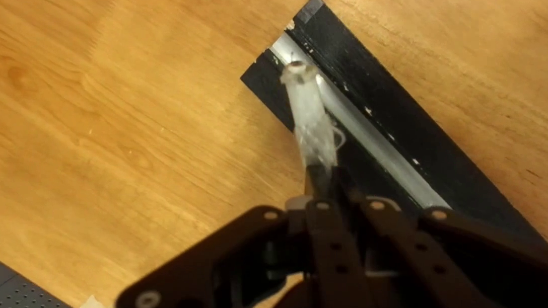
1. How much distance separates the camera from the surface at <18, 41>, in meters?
0.306 meters
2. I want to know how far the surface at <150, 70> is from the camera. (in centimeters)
29.8 centimeters
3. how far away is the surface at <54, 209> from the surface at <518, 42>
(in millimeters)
402 millimeters
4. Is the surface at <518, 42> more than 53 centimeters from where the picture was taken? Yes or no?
No
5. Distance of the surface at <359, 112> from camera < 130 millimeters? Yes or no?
No
